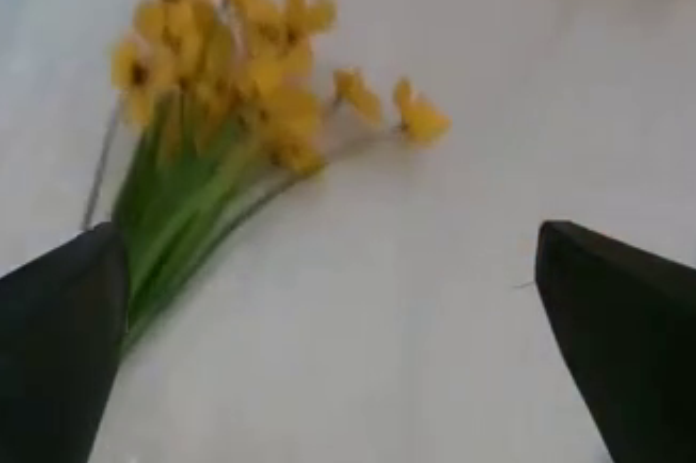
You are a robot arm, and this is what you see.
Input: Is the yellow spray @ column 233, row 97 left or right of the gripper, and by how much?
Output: Left by 25 millimetres
